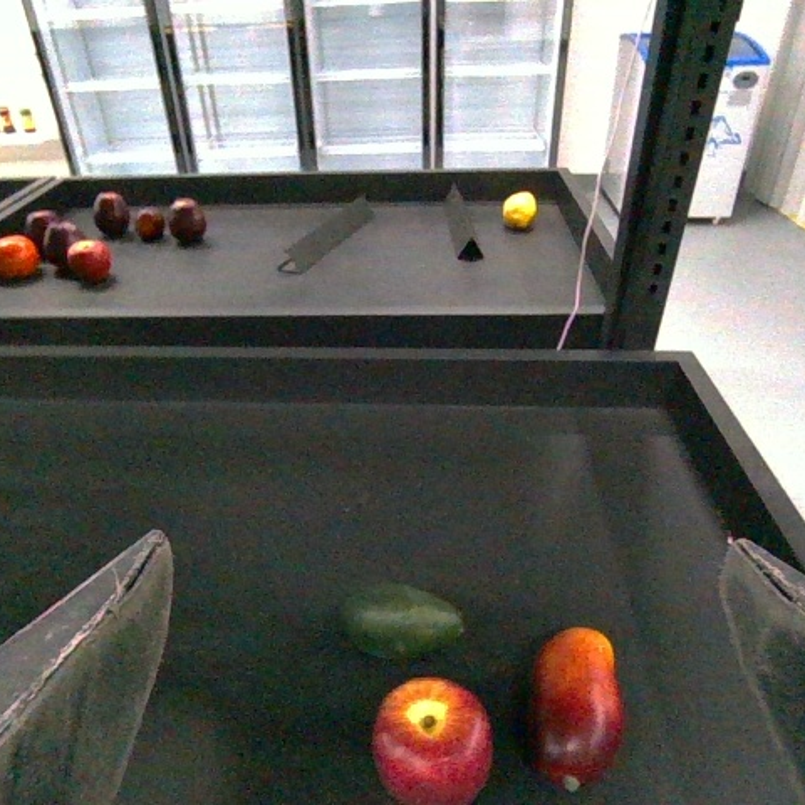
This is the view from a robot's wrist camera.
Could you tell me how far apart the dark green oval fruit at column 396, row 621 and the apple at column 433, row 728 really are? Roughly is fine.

11 cm.

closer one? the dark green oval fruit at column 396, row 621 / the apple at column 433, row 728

The apple.

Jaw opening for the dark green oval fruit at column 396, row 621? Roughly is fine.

6 cm.

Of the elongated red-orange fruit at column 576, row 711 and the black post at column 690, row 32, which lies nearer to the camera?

The elongated red-orange fruit.

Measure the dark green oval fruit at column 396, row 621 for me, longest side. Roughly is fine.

10 cm.

